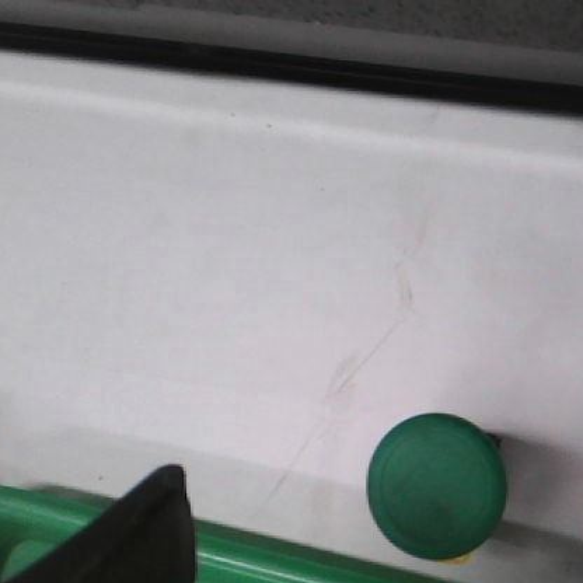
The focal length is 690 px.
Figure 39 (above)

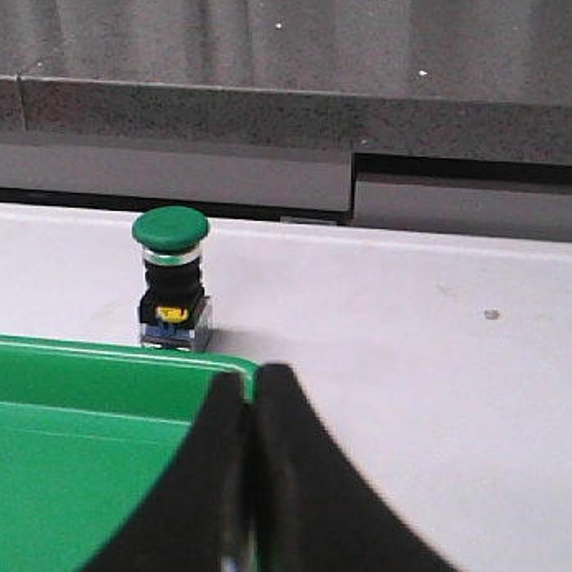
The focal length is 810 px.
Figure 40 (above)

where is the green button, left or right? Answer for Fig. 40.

Left.

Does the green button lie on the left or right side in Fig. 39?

Right.

